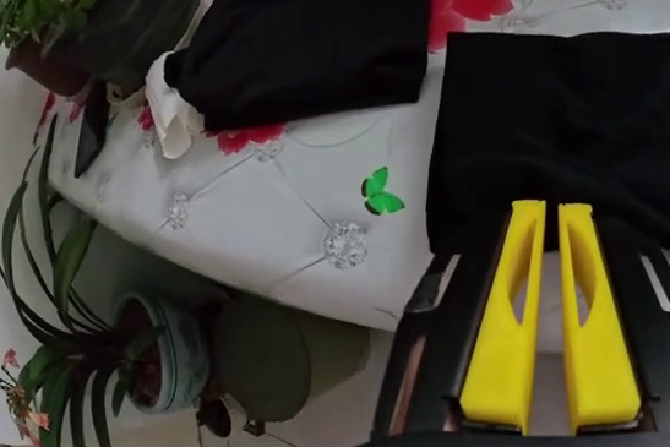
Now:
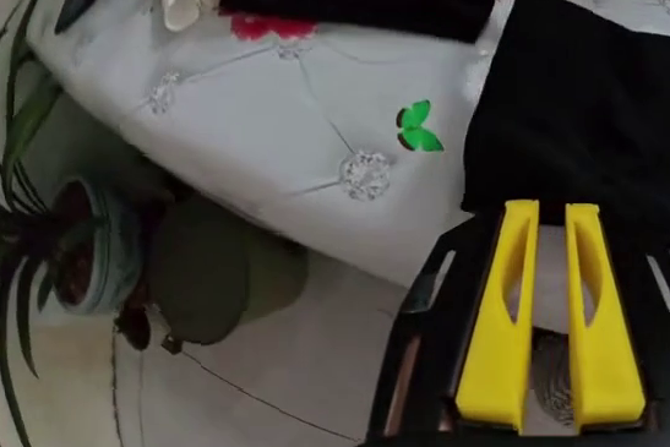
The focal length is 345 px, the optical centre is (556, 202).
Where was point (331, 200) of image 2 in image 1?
[323, 273]
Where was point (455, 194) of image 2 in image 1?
[423, 242]
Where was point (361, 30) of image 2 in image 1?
[320, 119]
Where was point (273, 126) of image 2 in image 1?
[266, 221]
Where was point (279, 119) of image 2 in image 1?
[270, 213]
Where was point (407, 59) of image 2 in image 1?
[361, 134]
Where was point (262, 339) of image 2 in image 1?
[339, 409]
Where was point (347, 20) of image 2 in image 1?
[306, 114]
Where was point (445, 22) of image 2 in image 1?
[387, 91]
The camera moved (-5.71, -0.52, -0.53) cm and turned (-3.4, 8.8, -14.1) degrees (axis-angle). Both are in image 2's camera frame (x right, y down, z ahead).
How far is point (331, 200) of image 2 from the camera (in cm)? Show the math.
Same point in image 1: (323, 273)
Lens distortion: too large to triangulate
Depth by eye: about 17.4 cm
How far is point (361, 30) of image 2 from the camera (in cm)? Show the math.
Same point in image 1: (320, 119)
Lens distortion: too large to triangulate
Depth by eye: about 19.2 cm
